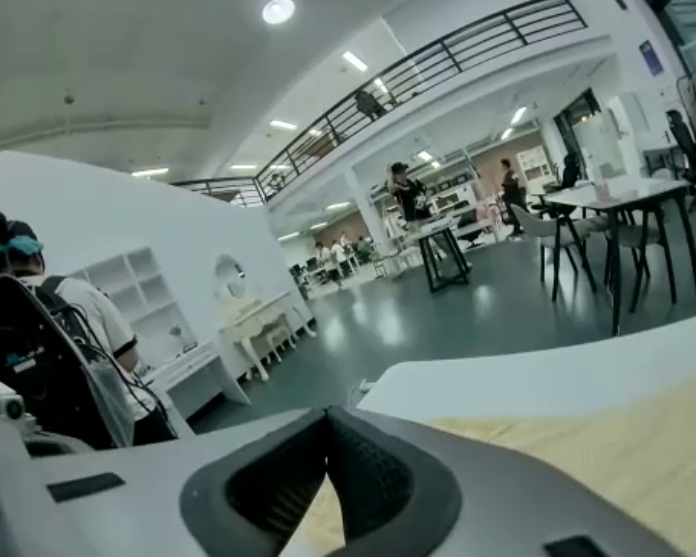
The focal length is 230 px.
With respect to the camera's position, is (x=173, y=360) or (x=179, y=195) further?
(x=179, y=195)

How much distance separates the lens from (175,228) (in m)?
2.32

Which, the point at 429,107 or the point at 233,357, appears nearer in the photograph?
the point at 233,357

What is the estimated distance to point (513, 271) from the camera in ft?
8.07

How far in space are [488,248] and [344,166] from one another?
10.390 feet

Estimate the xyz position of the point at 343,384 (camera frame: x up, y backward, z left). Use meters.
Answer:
(-0.893, -1.833, 0.030)

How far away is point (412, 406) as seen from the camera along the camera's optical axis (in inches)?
14.31

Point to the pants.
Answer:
(655, 472)

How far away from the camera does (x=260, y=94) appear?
478.7cm

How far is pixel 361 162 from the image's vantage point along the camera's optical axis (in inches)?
181.50

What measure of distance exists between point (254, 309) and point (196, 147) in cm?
677.6

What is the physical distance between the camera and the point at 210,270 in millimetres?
2621

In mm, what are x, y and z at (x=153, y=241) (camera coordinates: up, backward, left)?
(444, -2051, 2116)

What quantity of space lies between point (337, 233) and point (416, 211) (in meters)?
3.70

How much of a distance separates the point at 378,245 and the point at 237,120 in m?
5.27

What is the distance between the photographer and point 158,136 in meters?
4.64

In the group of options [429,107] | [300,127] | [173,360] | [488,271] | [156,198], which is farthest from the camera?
[300,127]

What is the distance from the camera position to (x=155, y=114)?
13.031 feet
